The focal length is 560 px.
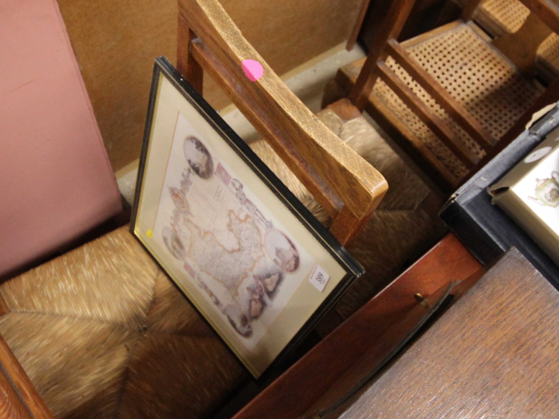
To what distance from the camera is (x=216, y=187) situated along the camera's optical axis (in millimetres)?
894

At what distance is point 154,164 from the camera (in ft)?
3.35

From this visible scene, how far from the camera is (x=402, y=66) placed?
128 centimetres

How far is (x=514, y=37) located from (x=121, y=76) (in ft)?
3.35

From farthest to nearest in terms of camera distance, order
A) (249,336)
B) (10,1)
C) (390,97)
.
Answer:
1. (390,97)
2. (249,336)
3. (10,1)

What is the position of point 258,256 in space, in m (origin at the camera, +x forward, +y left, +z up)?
(0.90, 0.03, -0.07)

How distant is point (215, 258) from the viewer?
39.6 inches

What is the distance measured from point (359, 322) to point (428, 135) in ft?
2.44

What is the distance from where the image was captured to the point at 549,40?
1.61 meters

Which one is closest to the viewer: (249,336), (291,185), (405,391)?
(405,391)

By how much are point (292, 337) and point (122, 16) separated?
73 cm

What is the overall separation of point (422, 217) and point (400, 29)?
44 centimetres

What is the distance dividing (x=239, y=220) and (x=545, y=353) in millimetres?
466

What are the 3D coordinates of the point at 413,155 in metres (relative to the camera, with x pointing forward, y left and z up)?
(1.48, -0.36, 0.14)

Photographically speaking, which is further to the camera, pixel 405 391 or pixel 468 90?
pixel 468 90

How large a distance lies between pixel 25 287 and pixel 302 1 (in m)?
1.06

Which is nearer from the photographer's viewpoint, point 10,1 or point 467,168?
point 10,1

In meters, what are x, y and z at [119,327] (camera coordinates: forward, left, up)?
(1.12, 0.31, -0.23)

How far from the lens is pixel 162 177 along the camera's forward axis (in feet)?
3.35

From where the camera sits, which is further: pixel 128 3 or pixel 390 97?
pixel 390 97

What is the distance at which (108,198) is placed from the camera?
1.31m

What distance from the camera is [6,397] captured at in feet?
2.43

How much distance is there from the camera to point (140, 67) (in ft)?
4.39
